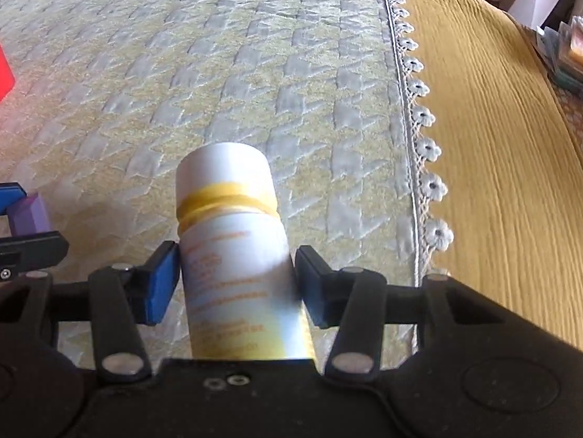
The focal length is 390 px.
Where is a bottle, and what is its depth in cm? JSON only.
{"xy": [246, 312], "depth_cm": 11.0}
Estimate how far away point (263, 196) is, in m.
0.145
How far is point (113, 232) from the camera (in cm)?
21.8
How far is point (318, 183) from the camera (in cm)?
24.0
